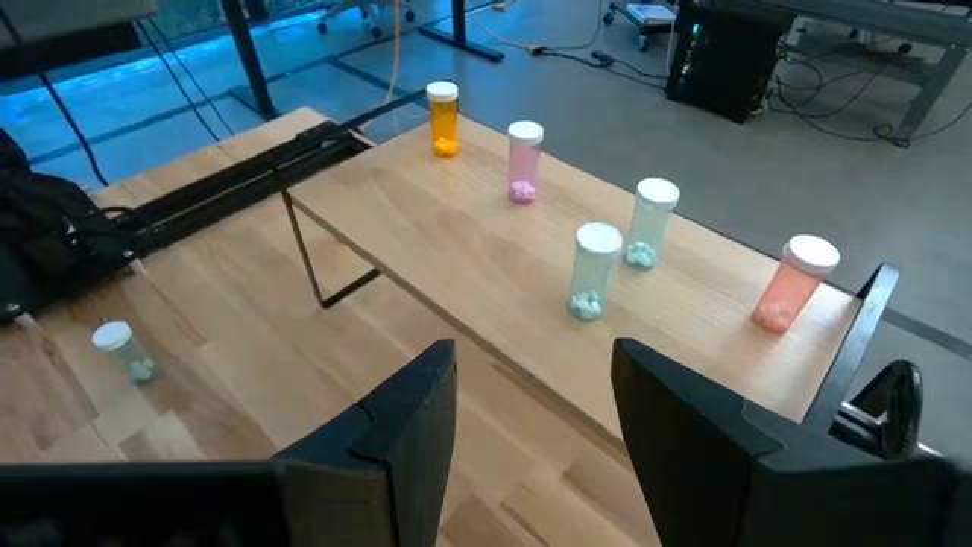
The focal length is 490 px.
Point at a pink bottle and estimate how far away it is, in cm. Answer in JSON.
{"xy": [524, 161], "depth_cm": 38.3}
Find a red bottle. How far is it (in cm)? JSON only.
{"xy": [795, 281], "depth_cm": 28.6}
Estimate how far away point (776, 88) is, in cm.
271.2
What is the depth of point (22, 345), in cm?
48.3
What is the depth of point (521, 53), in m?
3.225
